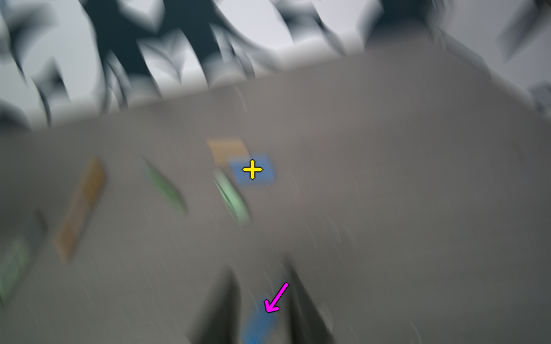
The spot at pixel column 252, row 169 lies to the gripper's left.
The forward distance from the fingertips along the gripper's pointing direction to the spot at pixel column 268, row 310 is 4 centimeters.
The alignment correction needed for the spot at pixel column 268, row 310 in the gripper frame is 1 centimeter right and 9 centimeters down.
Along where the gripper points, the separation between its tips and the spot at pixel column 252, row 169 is 18 centimeters.
